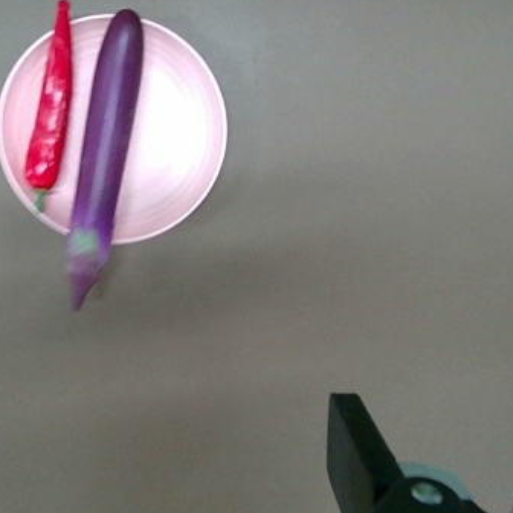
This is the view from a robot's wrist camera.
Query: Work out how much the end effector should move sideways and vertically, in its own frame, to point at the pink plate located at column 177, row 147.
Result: left by 0.5 cm / up by 6.0 cm
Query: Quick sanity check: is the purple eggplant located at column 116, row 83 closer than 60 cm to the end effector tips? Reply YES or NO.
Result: YES
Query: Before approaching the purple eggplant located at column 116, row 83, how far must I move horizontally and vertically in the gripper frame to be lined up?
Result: left by 5.5 cm / up by 11.4 cm
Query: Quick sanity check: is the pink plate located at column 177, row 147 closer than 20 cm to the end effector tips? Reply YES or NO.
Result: NO
